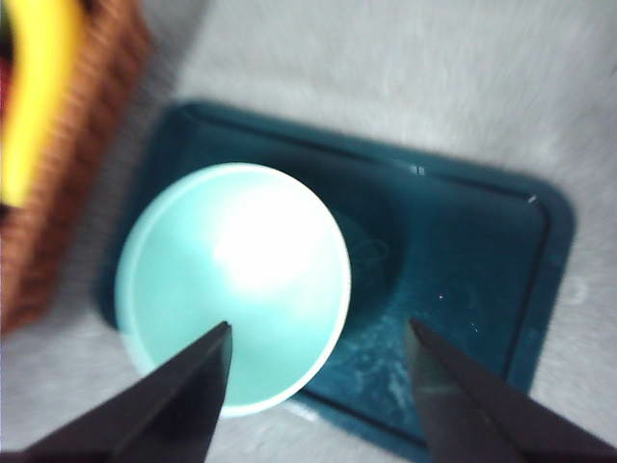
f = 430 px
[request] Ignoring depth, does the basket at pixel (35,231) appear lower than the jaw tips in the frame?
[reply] no
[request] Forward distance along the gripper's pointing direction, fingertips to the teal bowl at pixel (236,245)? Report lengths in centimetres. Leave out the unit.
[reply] 14
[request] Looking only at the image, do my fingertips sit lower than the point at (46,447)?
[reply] no
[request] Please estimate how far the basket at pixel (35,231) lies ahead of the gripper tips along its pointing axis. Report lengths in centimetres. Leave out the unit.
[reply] 14
